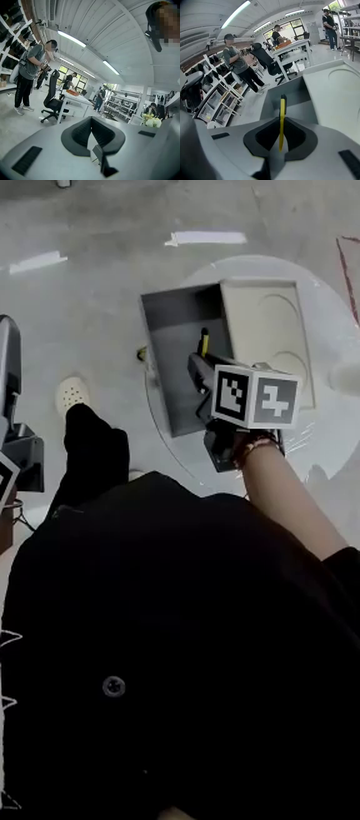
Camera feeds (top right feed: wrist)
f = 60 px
### Pick the farther one: point column 259, row 116 or point column 241, row 121.
Point column 241, row 121 is further away.

### Is the camera more than 87cm away from point column 237, row 108? (yes/no)
yes

### Point column 242, row 112 — depth, in centimetres?
The depth is 154cm.

### What distance is point column 260, row 58 from the camera at, in centimetres?
Roughly 104cm.

### Depth to point column 259, row 45, please. Measure in centimetres.
It's 112cm away.

### In this picture, how far from the camera is point column 324, row 45, in centimetres?
I'd estimate 209cm.

### Please estimate how far point column 237, row 108 lies from point column 324, row 45. Measure in centimetres.
~576cm

### how far apart point column 260, row 58 and point column 259, row 45
Measure in centimetres.
Roughly 42cm.

